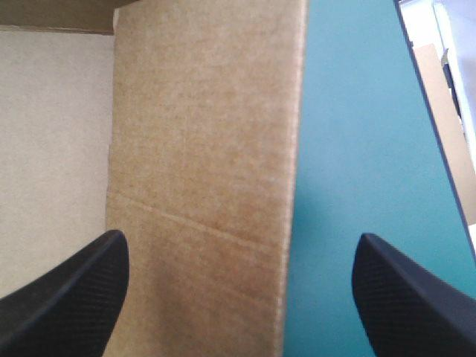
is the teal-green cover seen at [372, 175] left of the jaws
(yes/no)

No.

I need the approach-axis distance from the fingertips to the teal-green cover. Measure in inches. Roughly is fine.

Around 3in forward.

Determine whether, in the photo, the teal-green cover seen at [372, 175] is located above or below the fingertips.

In the photo, the teal-green cover seen at [372, 175] is above the fingertips.

